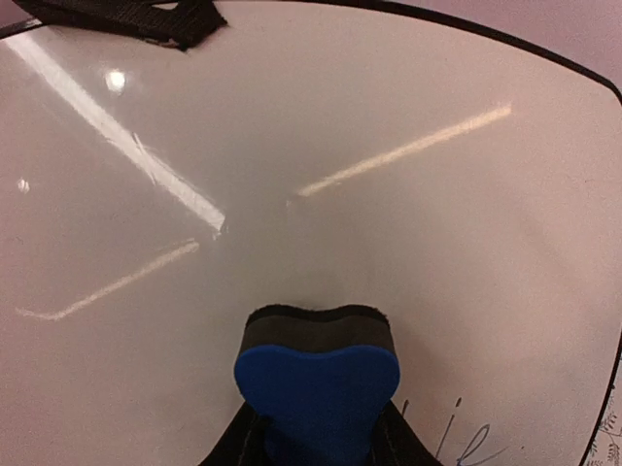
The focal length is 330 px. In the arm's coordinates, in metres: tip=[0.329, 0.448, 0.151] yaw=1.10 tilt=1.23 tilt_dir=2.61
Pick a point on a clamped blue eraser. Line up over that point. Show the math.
Clamped blue eraser: at (318, 373)
Where the gripper would land: (317, 400)
Error right in the image: about -0.005 m
Error up in the image: about -0.003 m
Image right, in the arm's axes = (cos(yaw), sin(yaw)) = (cos(1.10), sin(1.10)) = (0.454, 0.891)
Image up, in the arm's axes = (-sin(yaw), cos(yaw)) = (-0.891, 0.454)
Move = error right * image right + error up * image up = -0.005 * (0.454, 0.891) + (-0.003) * (-0.891, 0.454) = (0.000, -0.006) m
Goal = tip + move = (0.329, 0.448) + (0.000, -0.006) = (0.329, 0.442) m
Length of the move = sqrt(0.000^2 + (-0.006)^2) = 0.006 m
Lined up to begin with (within 0.02 m)? 0.006 < 0.02, so yes
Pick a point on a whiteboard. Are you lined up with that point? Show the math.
Whiteboard: at (389, 194)
Where the gripper would land: (317, 400)
Error right in the image: about 0.021 m
Error up in the image: about 0.059 m
Image right, in the arm's axes = (cos(yaw), sin(yaw)) = (cos(1.10), sin(1.10)) = (0.454, 0.891)
Image up, in the arm's axes = (-sin(yaw), cos(yaw)) = (-0.891, 0.454)
Move = error right * image right + error up * image up = 0.021 * (0.454, 0.891) + 0.059 * (-0.891, 0.454) = (-0.043, 0.045) m
Goal = tip + move = (0.329, 0.448) + (-0.043, 0.045) = (0.286, 0.493) m
Length of the move = sqrt((-0.043)^2 + 0.045^2) = 0.062 m
Lined up (within 0.02 m)? 0.062 >= 0.02, so no
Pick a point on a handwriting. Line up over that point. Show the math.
Handwriting: at (474, 443)
Where the gripper would land: (317, 400)
Error right in the image: about 0.086 m
Error up in the image: about -0.014 m
Image right, in the arm's axes = (cos(yaw), sin(yaw)) = (cos(1.10), sin(1.10)) = (0.454, 0.891)
Image up, in the arm's axes = (-sin(yaw), cos(yaw)) = (-0.891, 0.454)
Move = error right * image right + error up * image up = 0.086 * (0.454, 0.891) + (-0.014) * (-0.891, 0.454) = (0.052, 0.070) m
Goal = tip + move = (0.329, 0.448) + (0.052, 0.070) = (0.381, 0.518) m
Length of the move = sqrt(0.052^2 + 0.070^2) = 0.087 m
Lined up to begin with (within 0.02 m)? 0.087 >= 0.02, so no
